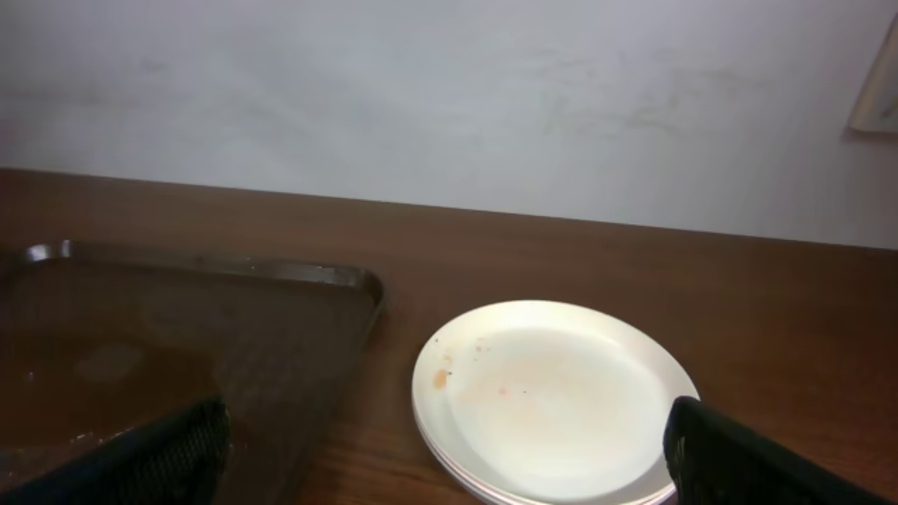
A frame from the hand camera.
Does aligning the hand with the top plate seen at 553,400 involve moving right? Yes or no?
Yes.
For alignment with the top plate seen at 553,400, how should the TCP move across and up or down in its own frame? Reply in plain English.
The in-plane displacement from the gripper axis to the top plate seen at 553,400 amounts to 7.5 cm to the right and 15.8 cm down.
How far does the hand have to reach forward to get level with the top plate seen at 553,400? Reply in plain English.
Along where the gripper points, the separation between its tips and the top plate seen at 553,400 is 17.7 cm.
